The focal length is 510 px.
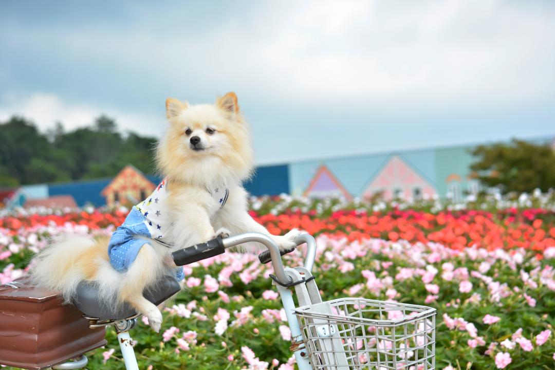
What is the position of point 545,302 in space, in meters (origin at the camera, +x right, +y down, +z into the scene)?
(1.89, 0.83, 3.62)

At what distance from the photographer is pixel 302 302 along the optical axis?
1.77 metres

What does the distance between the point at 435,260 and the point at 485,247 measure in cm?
138

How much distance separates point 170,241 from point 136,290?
25 cm

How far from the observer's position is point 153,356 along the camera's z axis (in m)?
2.78

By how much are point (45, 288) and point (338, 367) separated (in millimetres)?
1173

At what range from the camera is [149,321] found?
1.90 metres

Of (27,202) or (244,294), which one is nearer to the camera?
(244,294)

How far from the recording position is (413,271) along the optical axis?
3.99 meters

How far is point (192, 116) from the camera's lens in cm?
208

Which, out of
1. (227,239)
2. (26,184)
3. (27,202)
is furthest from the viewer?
(26,184)

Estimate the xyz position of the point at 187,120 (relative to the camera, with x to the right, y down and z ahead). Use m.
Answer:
(-0.37, -0.26, 2.09)

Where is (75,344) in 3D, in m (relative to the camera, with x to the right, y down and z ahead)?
(-0.81, 0.64, 2.06)

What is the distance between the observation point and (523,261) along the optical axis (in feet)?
14.8

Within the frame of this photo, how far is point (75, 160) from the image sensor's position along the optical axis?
42.8 metres

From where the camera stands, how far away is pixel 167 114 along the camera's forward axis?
2143mm

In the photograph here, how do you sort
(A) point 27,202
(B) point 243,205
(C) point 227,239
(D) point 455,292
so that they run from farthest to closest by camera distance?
(A) point 27,202, (D) point 455,292, (B) point 243,205, (C) point 227,239

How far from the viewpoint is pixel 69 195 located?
23.8 m

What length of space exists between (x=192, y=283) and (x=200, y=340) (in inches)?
24.6

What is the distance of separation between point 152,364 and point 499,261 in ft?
10.1

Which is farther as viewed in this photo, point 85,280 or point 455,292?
point 455,292

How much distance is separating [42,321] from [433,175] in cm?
1897

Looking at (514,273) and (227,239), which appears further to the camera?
(514,273)
